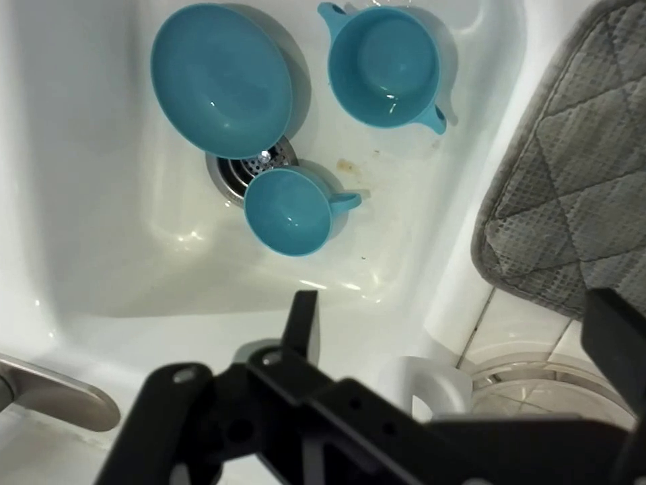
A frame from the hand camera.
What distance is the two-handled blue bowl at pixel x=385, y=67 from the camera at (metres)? 0.451 m
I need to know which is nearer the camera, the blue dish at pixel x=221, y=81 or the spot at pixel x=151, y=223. The blue dish at pixel x=221, y=81
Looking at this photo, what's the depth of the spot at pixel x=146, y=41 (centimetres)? 50.1 cm
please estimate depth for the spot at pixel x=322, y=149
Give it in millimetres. 521 mm
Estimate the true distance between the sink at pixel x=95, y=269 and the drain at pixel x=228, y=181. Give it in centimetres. 16.9 cm
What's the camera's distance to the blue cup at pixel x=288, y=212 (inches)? 21.8 in
